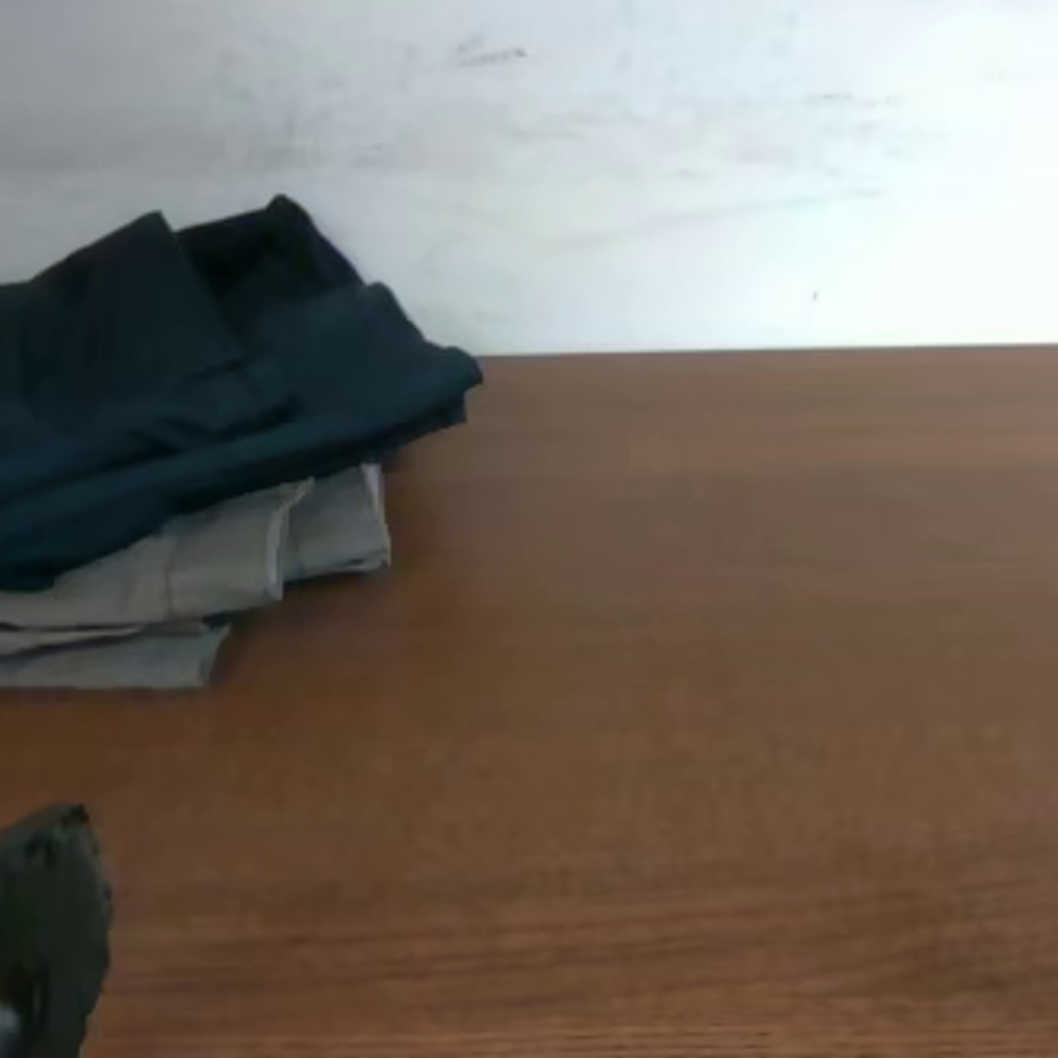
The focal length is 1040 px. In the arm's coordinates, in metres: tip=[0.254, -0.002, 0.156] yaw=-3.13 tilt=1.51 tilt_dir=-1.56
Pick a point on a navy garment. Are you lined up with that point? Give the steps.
Navy garment: pixel (7, 420)
Where the gripper would land, going straight down: below the picture
Offset right in the picture ~ -0.254 m
Offset up in the picture ~ 0.319 m
Picture right, in the arm's axes = (cos(yaw), sin(yaw)) = (cos(-3.13), sin(-3.13)) = (-1.000, -0.012)
Picture up, in the arm's axes = (-sin(yaw), cos(yaw)) = (0.012, -1.000)
Move = offset right * picture right + offset up * picture up = -0.254 * (-1.000, -0.012) + 0.319 * (0.012, -1.000) = (0.258, -0.316) m
Target = tip + move = (0.254, -0.002) + (0.258, -0.316) = (0.512, -0.318) m
Distance to move = sqrt(0.258**2 + (-0.316)**2) = 0.408 m
Lined up (within 0.02 m)? 0.408 >= 0.02, so no
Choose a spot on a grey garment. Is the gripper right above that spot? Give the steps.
Grey garment: pixel (106, 630)
Where the gripper would land, going straight down: below the picture
Offset right in the picture ~ -0.175 m
Offset up in the picture ~ 0.215 m
Picture right, in the arm's axes = (cos(yaw), sin(yaw)) = (cos(-3.13), sin(-3.13)) = (-1.000, -0.012)
Picture up, in the arm's axes = (-sin(yaw), cos(yaw)) = (0.012, -1.000)
Move = offset right * picture right + offset up * picture up = -0.175 * (-1.000, -0.012) + 0.215 * (0.012, -1.000) = (0.178, -0.213) m
Target = tip + move = (0.254, -0.002) + (0.178, -0.213) = (0.432, -0.215) m
Distance to move = sqrt(0.178**2 + (-0.213)**2) = 0.278 m
Lined up (within 0.02 m)? 0.278 >= 0.02, so no
